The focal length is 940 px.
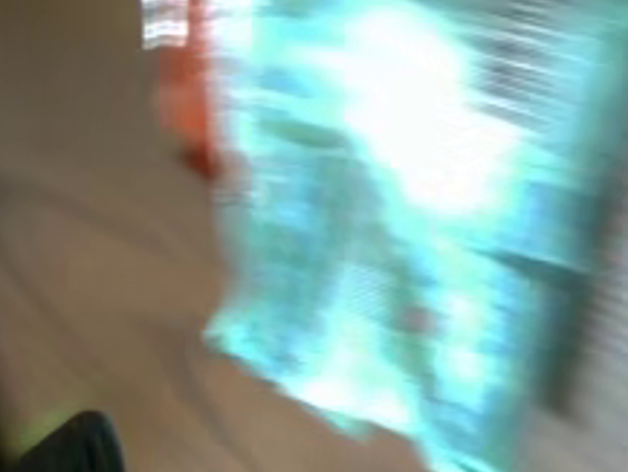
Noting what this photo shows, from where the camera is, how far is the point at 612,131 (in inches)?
6.54

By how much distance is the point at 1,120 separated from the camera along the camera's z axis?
339 millimetres

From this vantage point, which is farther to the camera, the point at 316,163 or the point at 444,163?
the point at 316,163

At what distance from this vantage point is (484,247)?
16.6 centimetres

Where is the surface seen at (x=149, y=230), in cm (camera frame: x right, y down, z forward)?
(-5.0, -0.3, 30.2)

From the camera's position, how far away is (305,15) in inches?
7.01

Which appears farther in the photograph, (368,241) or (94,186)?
(94,186)

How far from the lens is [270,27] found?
7.36 inches

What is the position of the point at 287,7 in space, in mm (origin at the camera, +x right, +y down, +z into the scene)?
(-5, -45, 181)

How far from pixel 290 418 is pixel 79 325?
0.109 metres

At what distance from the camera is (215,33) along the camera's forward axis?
0.203m

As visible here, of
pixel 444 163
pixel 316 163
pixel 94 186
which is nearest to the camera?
pixel 444 163

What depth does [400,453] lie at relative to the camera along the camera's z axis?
259 mm

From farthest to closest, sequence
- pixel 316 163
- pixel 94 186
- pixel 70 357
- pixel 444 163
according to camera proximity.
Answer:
pixel 70 357 > pixel 94 186 > pixel 316 163 > pixel 444 163

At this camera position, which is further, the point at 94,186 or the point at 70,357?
the point at 70,357

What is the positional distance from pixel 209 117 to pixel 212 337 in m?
0.103

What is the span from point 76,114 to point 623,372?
0.617ft

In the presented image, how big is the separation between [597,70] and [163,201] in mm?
164

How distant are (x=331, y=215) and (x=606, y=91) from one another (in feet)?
0.194

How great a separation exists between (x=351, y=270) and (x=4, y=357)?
0.900 feet

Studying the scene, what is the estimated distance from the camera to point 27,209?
353 millimetres

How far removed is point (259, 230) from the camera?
205 mm

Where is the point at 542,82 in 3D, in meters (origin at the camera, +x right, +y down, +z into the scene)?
(0.039, -0.026, 0.154)
